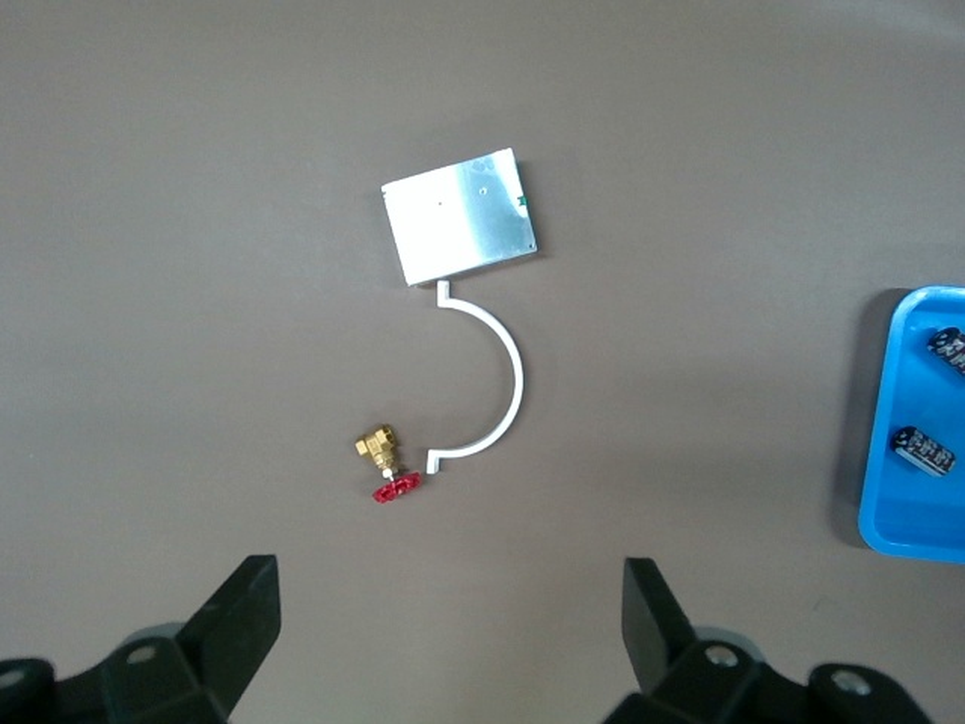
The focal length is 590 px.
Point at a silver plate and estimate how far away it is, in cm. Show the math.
Location: (460, 214)
Opposite edges: (393, 236), (526, 199)
Size in pixels = √((526 − 393)² + (236 − 199)²) = 138 px
True size ≈ 13.1 cm
Distance = focal length × true size / size in pixels = 590 × 13.1 / 138 = 56.0 cm
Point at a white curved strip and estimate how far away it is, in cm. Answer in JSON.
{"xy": [447, 302], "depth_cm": 58.3}
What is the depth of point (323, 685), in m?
0.665
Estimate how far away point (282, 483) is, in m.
0.641
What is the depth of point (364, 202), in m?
0.599
